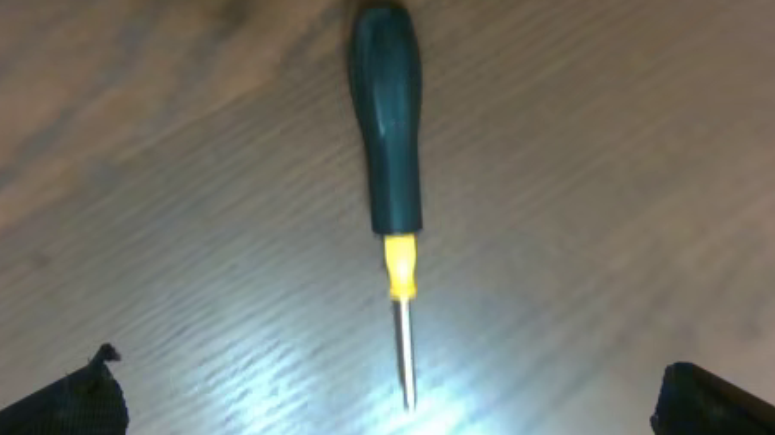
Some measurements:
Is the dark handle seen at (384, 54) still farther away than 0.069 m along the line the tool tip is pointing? yes
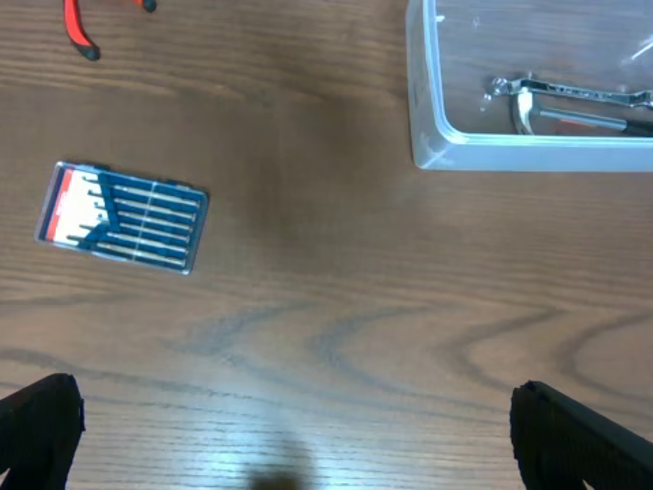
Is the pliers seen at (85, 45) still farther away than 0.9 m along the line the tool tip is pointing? no
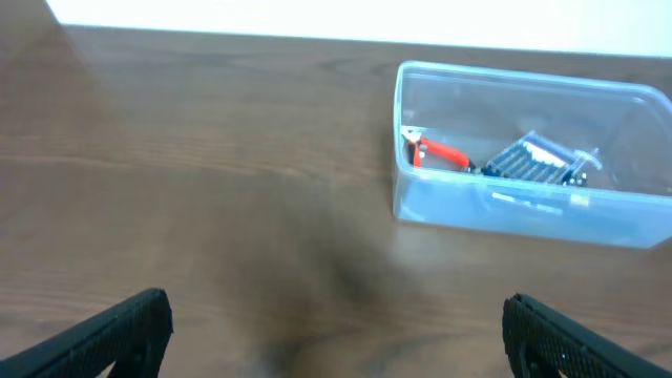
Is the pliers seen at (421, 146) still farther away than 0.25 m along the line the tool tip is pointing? yes
